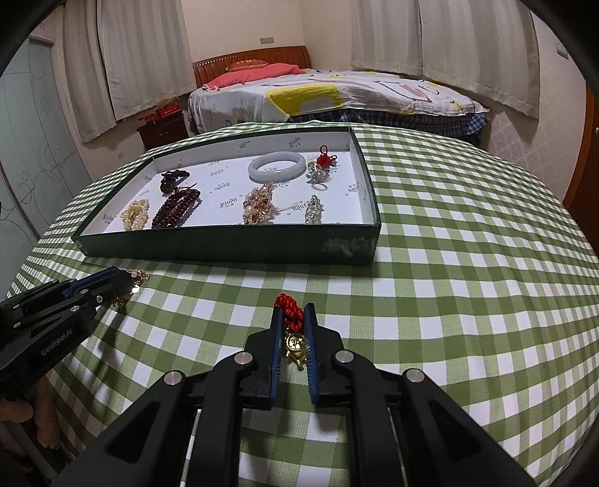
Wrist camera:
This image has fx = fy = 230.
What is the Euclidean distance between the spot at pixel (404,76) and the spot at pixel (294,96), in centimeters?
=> 143.8 cm
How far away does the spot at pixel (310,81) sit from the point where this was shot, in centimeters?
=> 64.7 cm
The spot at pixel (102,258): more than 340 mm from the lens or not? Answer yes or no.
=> no
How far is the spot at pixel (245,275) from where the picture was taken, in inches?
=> 6.2 in
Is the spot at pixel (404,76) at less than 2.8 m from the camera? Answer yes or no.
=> yes
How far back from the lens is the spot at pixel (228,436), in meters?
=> 0.041 m
